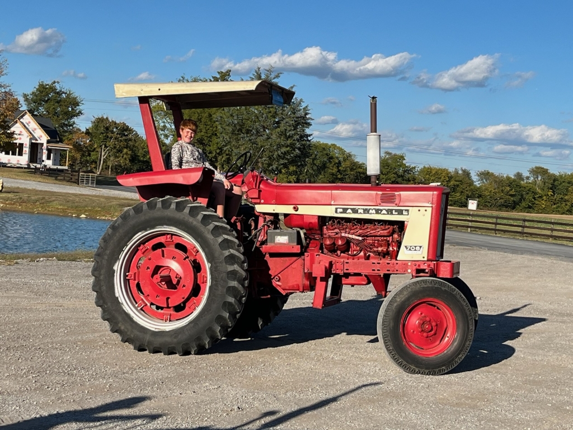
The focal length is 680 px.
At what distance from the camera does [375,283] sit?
6.84m

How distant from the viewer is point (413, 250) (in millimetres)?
6473

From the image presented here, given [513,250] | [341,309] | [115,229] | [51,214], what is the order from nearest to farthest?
1. [115,229]
2. [341,309]
3. [513,250]
4. [51,214]

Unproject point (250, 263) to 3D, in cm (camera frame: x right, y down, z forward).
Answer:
(-36, 48, 686)

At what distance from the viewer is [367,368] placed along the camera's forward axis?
611 cm

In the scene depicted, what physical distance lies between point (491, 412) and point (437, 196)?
2.19 meters

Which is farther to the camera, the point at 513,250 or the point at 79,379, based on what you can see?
the point at 513,250

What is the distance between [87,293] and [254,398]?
5.36 metres

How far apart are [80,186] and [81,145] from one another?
78.2 feet

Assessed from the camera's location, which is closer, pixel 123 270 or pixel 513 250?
pixel 123 270

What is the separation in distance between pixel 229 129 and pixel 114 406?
27.2 metres

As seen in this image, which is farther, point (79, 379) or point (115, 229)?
point (115, 229)

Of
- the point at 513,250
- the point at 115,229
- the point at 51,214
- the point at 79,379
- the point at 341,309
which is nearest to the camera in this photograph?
the point at 79,379

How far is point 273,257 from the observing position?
6863mm

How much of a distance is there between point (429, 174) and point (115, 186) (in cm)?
3179

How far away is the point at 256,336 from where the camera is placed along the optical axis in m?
7.47

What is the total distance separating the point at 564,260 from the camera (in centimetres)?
2075

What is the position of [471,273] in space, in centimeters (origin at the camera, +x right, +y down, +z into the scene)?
(413, 131, 1528)

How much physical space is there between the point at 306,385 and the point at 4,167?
6304cm

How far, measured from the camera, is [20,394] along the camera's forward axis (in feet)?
16.2

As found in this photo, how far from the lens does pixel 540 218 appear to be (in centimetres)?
5650

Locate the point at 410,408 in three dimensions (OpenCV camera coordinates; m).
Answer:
(0.90, 1.40, 4.96)

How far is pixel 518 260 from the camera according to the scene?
18.9 metres
